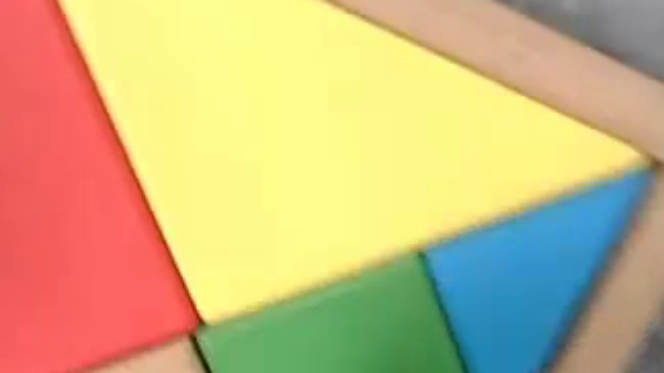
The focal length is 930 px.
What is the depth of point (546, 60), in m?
0.133
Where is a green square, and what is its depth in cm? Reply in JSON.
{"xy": [353, 359], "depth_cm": 14.5}
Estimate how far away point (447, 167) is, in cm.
13.7
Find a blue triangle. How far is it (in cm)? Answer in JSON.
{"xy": [513, 279], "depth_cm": 14.3}
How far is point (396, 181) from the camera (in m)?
0.137
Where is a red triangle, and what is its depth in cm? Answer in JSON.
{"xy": [13, 267], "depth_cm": 13.9}
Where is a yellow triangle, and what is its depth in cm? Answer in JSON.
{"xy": [304, 144], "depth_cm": 13.5}
